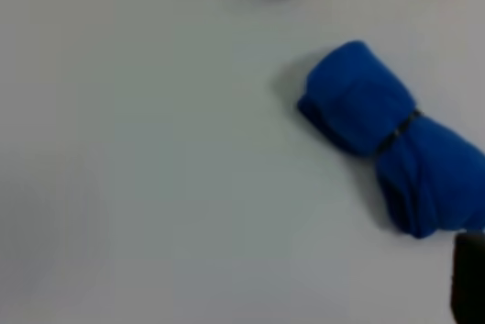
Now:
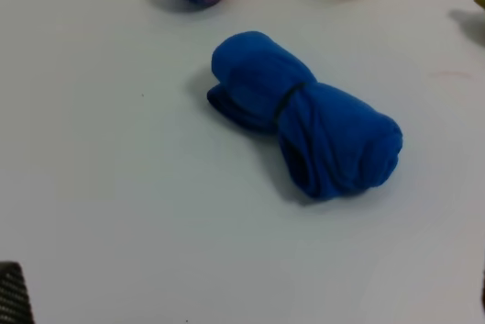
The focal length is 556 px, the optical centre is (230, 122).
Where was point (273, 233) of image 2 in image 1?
[371, 266]
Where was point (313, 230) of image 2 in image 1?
[409, 264]
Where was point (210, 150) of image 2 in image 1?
[303, 170]
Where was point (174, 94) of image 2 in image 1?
[261, 100]
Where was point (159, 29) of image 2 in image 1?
[235, 11]
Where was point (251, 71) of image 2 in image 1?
[351, 107]
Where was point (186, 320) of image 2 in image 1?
out of view
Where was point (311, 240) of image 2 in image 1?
[407, 274]
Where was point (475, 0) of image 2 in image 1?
out of view
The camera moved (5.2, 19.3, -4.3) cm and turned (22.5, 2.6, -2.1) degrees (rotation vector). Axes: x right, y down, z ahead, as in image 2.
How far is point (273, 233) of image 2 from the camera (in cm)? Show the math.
Match in image 1: (371, 266)
Lens distortion: small
With the camera's turn undone = (371, 266) rotated by (-22.5, -2.6, 2.1) degrees = (360, 544)
Parallax in y = 544 - 233 = 311 px
Pixels from centre = 544 - 122 = 422 px
Depth = (focal length × move down - pixels from centre × move ahead) / parallax = (556 × 19.3 - 422 × (-4.3)) / 311 = (10730.8 - (-1814.6)) / 311 = 12545.4 / 311 = 40.3 cm
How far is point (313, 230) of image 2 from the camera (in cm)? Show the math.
Match in image 1: (409, 264)
Lens distortion: small
With the camera's turn undone = (409, 264) rotated by (-22.5, -2.6, 2.1) degrees = (405, 542)
Parallax in y = 542 - 230 = 312 px
Pixels from centre = 542 - 122 = 420 px
Depth = (focal length × move down - pixels from centre × move ahead) / parallax = (556 × 19.3 - 420 × (-4.3)) / 312 = (10730.8 - (-1806)) / 312 = 12536.8 / 312 = 40.2 cm
